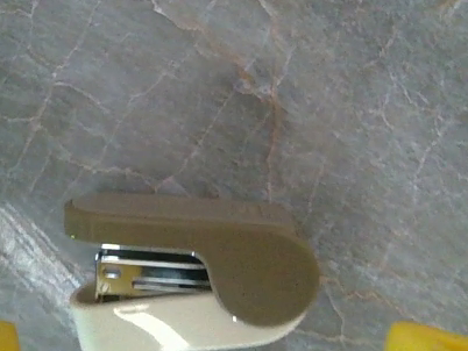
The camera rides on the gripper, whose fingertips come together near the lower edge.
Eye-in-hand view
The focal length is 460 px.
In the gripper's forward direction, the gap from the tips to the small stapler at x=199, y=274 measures 2.4 cm.
